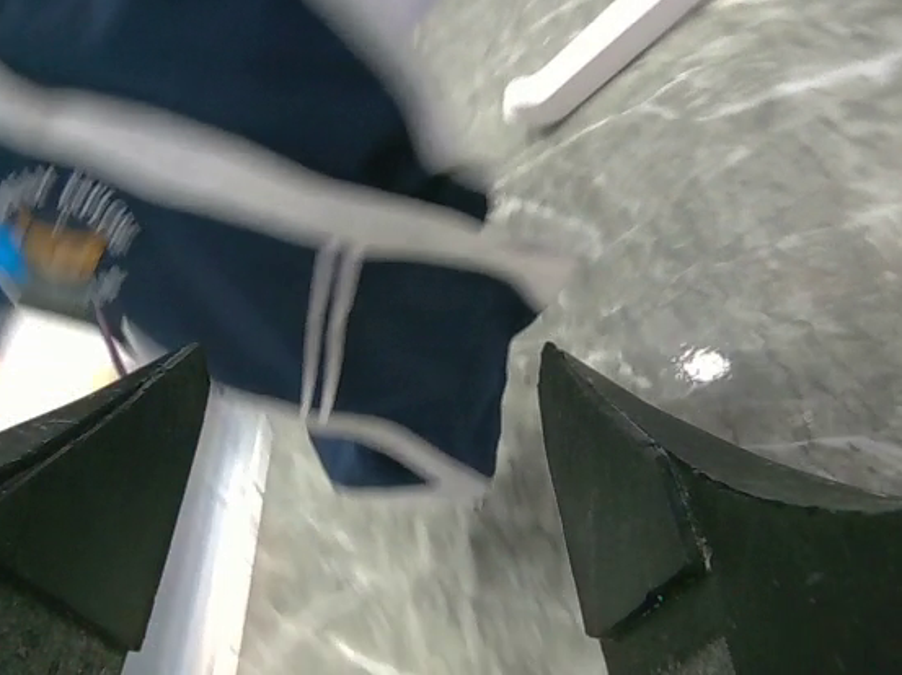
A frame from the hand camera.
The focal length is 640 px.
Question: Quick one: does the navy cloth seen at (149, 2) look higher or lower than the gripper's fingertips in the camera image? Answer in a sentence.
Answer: In the camera image, the navy cloth seen at (149, 2) appears higher than the gripper's fingertips.

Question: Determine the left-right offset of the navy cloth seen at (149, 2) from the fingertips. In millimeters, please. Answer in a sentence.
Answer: The lateral move that lines the hand up with the navy cloth seen at (149, 2) is 49 millimeters left.

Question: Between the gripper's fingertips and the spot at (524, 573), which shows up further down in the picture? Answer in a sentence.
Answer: The spot at (524, 573) is further down in the picture.

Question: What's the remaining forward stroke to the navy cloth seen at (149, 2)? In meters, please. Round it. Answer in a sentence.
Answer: To be level with the navy cloth seen at (149, 2), the gripper must still advance 0.06 meters.

